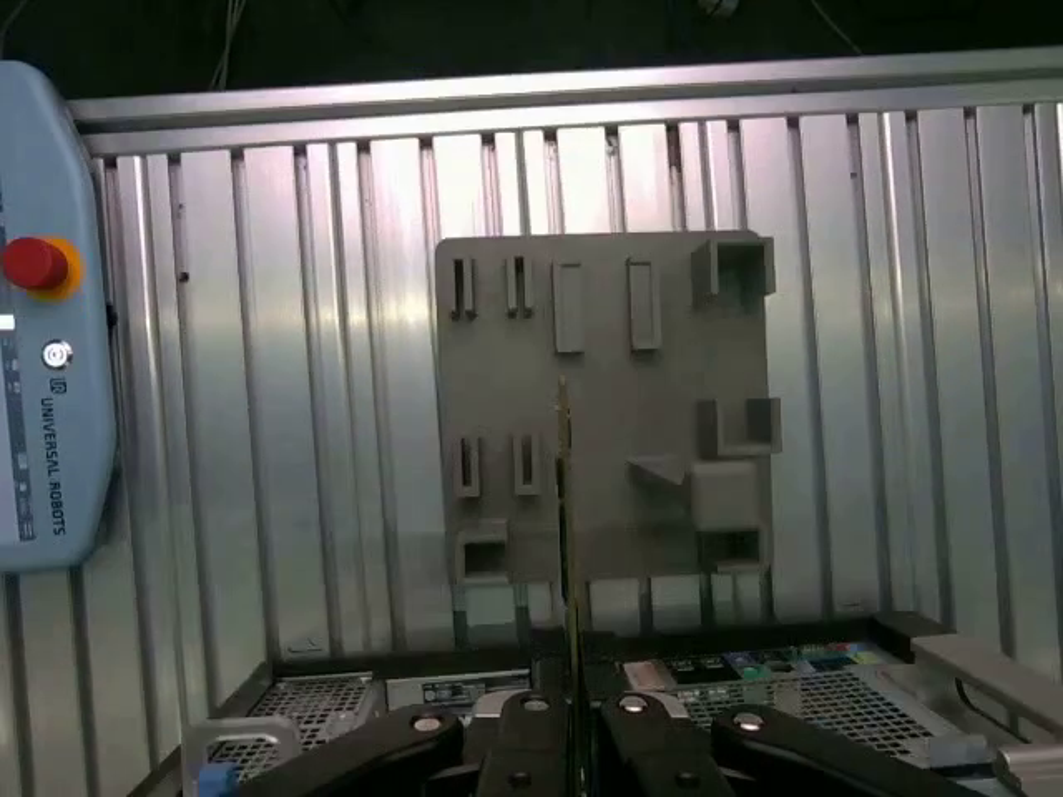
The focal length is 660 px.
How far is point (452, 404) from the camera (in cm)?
41.0
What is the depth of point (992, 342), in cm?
42.9
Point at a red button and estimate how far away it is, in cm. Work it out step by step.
Pixel: (35, 264)
Edge pixels: (35, 238), (35, 289)
Apparent span = 289 - 238 = 51 px
Real span ≈ 2.8 cm
Distance = focal length × real span / apparent span = 660 × 2.8 / 51 = 36.2 cm
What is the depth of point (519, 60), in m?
1.224
